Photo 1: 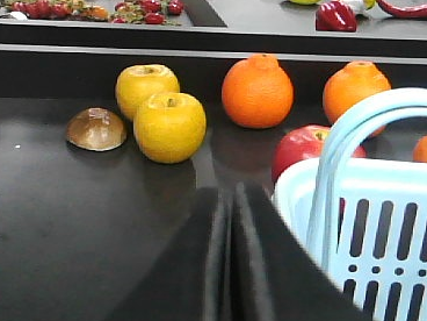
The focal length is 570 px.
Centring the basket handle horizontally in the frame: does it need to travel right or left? left
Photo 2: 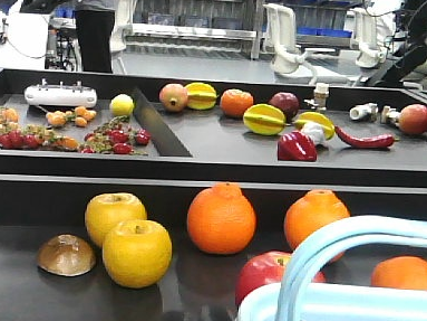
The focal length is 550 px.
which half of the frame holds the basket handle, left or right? right
